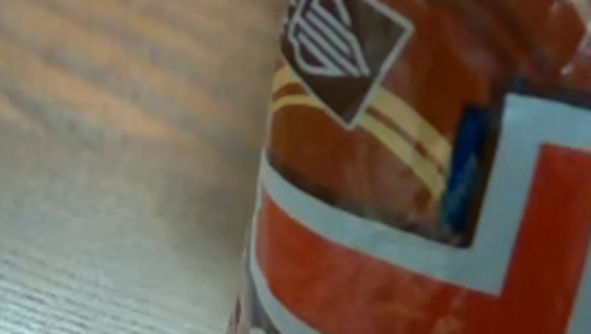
Question: Tell me the distance from the viewpoint to the surface at (69, 321).
A) 0.47m B) 0.24m
Answer: B

Question: Does the surface at (34, 183) fall at a range of less than 0.4m from the camera?
A) No B) Yes
Answer: B

Question: Could you estimate how far the surface at (60, 190) is from the camera?
A) 0.06m B) 0.24m C) 0.12m D) 0.03m
Answer: B

Question: Determine the distance from the surface at (34, 183) to the surface at (69, 321).
A) 0.05m B) 0.03m C) 0.09m
Answer: A

Question: how far the surface at (60, 190) from the surface at (86, 280)
A) 0.02m B) 0.08m C) 0.03m D) 0.05m
Answer: C

Question: From this vantage point, how far off is the surface at (128, 115)?
A) 0.24m B) 0.12m C) 0.50m
Answer: A

